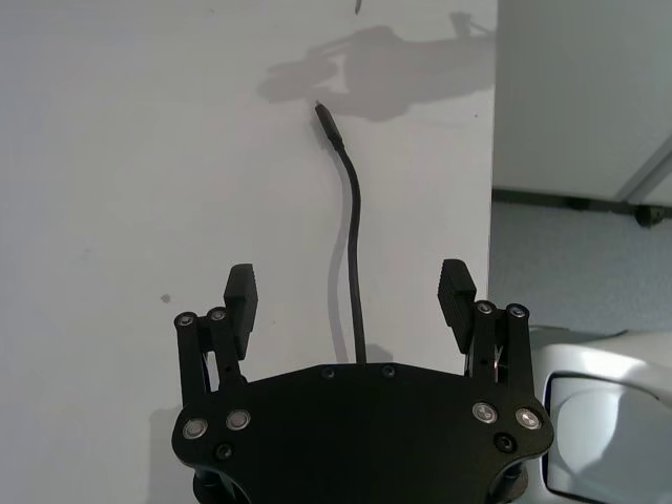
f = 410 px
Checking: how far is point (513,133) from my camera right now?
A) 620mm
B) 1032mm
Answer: B
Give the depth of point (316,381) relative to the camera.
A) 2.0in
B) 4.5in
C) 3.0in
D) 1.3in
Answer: B
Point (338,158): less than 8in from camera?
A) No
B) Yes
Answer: A
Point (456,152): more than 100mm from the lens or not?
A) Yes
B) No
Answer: A
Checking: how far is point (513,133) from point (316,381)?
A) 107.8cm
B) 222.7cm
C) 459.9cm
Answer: A
